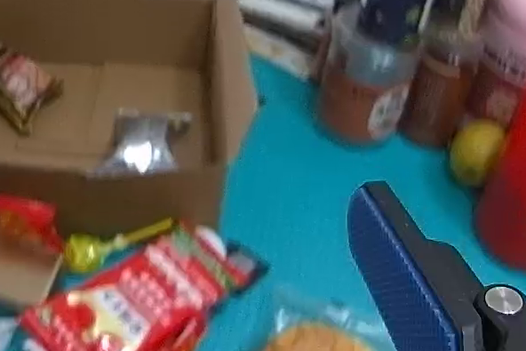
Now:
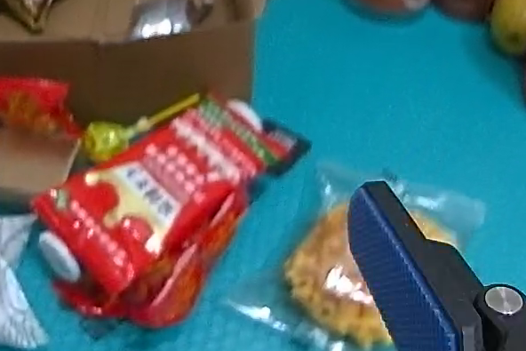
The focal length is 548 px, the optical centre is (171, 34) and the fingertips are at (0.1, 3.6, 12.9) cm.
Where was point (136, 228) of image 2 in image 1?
[109, 344]
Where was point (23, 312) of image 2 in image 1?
out of view
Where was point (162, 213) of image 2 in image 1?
[132, 333]
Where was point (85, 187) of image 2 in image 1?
[67, 306]
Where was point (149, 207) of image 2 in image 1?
[122, 327]
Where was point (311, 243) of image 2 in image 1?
out of view
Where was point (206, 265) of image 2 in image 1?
out of view
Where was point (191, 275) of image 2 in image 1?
out of view
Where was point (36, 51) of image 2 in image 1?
[27, 174]
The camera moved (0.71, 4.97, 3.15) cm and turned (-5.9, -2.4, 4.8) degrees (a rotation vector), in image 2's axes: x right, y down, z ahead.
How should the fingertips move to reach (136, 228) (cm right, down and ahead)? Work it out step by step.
Match in image 1: (109, 344)
Lens distortion: too large to triangulate
Depth by eye ≈ 24.0 cm
Right of the camera ≈ -1.6 cm
Down from the camera ≈ 8.9 cm
From the fingertips = (right, down, depth) − fingertips = (-1.6, 8.9, 24.0) − (0.1, 3.6, 12.9) = (-1.7, 5.3, 11.1) cm
Is that point where the fingertips would close? no
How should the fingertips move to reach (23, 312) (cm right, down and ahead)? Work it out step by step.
Match in image 1: out of view, so can't triangulate
Depth by eye ≈ 22.1 cm
Right of the camera ≈ -6.8 cm
Down from the camera ≈ 12.7 cm
From the fingertips = (right, down, depth) − fingertips = (-6.8, 12.7, 22.1) − (0.1, 3.6, 12.9) = (-6.9, 9.1, 9.2) cm
Is that point where the fingertips would close? no
